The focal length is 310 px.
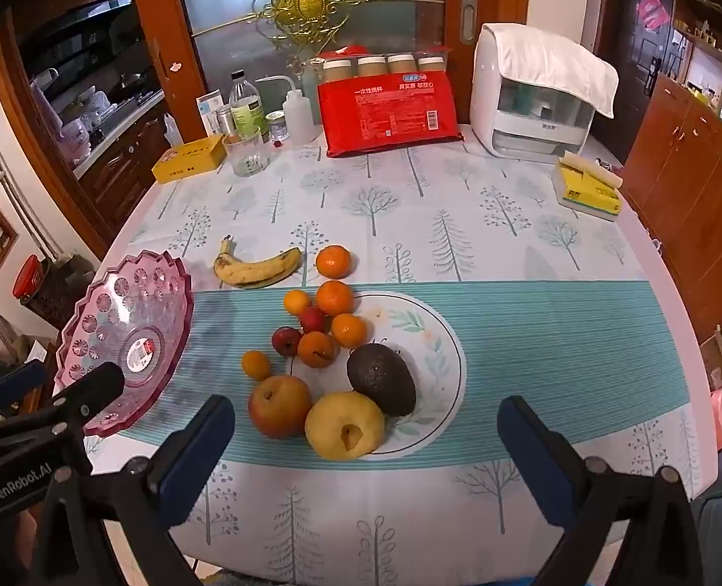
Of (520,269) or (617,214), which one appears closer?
(520,269)

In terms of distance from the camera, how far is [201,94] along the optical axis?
0.622 meters

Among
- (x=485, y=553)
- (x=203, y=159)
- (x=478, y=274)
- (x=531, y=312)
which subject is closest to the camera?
(x=485, y=553)

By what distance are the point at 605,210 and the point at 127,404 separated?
85.0cm

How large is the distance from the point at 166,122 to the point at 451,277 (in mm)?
1990

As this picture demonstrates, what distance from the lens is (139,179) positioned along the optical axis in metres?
1.332

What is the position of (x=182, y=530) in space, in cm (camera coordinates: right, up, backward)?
(-20.7, -26.7, -23.3)

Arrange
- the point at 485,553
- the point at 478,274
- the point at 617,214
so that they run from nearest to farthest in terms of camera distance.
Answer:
the point at 485,553 < the point at 478,274 < the point at 617,214

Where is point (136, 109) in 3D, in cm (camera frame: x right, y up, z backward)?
(-129.6, 107.6, -121.3)

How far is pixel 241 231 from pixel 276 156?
0.805ft

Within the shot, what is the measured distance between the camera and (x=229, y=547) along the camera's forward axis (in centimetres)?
22.7

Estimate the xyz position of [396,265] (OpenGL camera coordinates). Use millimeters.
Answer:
(49, 38, -426)

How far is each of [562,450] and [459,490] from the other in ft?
0.800

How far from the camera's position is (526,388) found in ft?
1.024

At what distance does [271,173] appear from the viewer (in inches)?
23.10

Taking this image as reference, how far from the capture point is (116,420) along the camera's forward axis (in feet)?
0.865

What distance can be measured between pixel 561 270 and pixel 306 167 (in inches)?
19.86

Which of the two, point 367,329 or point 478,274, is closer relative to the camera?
point 367,329

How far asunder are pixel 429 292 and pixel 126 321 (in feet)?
1.518

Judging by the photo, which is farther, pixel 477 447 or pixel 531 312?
pixel 531 312

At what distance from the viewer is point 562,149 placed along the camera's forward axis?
1.770ft

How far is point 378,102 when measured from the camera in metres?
0.525

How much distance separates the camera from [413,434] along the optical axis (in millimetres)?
297
